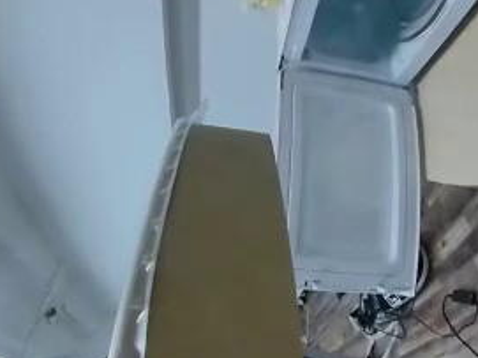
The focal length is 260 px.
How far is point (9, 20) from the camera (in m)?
1.14
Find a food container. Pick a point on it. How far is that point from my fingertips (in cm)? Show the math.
Where the fingertips would meet: at (192, 338), depth ~ 10.7 cm
Food container: at (207, 288), depth ~ 9.3 cm
Ahead = object depth - fingertip depth = 9.3 - 10.7 = -1.4 cm
Right of the fingertips ~ 0.7 cm
Down from the fingertips ~ -2.6 cm
Distance = sqrt(ahead**2 + right**2 + down**2) = sqrt((-1.4)**2 + 0.7**2 + (-2.6)**2) = 3.0 cm
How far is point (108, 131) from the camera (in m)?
1.67
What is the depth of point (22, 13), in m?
1.11
